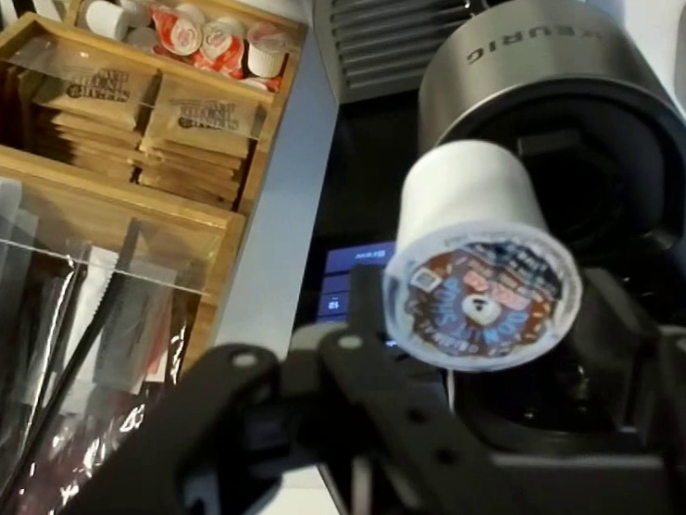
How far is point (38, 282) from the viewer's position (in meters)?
0.346

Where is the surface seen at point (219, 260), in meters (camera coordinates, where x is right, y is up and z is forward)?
(-0.056, -0.001, 0.310)

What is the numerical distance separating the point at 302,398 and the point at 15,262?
26.6 cm

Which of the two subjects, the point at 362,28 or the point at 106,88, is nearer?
the point at 106,88

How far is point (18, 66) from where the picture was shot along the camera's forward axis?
0.390 meters

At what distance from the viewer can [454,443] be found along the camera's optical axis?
0.091 m

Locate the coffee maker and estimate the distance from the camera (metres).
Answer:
[534, 59], 0.272 metres

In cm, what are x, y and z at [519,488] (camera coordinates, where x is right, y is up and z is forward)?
(2.1, -2.7, 8.1)

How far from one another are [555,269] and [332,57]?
40.3 cm

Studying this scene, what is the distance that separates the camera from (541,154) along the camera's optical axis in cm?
27.4

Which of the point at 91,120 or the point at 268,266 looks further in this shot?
the point at 268,266

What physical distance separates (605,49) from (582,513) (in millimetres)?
237

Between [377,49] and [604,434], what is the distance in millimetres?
355

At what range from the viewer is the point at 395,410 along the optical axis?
9.8 centimetres

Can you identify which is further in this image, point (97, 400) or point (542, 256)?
point (97, 400)

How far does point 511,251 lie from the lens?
0.493ft

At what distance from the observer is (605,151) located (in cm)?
27.6

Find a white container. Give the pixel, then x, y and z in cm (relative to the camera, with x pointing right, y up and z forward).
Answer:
(469, 184), at (3.0, 1.7, 16.1)

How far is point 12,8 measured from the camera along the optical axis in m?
0.541
